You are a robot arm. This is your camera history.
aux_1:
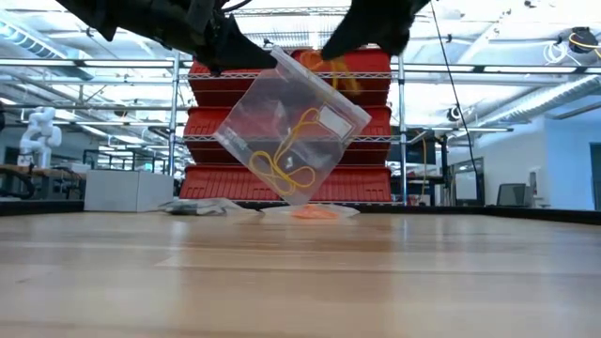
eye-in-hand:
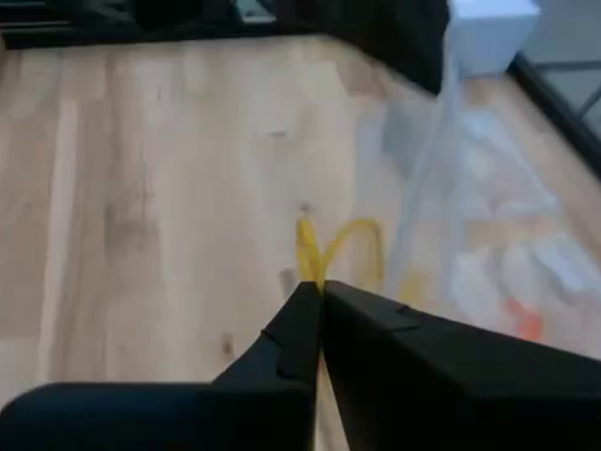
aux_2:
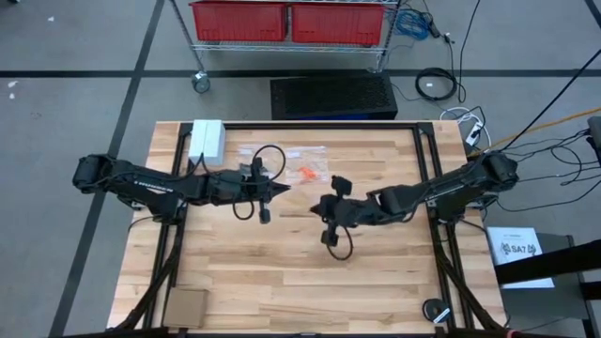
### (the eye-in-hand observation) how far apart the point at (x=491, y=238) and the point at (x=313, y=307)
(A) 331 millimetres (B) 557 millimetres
(A)

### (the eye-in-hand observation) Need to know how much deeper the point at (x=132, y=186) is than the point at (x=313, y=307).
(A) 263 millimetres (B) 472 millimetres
(A)

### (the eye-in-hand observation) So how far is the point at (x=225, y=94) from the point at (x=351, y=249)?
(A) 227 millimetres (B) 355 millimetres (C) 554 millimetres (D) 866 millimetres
(A)

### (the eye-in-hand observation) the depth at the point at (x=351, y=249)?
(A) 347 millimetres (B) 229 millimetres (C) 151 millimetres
(A)

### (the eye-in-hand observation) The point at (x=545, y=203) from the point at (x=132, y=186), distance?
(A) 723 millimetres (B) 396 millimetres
(B)

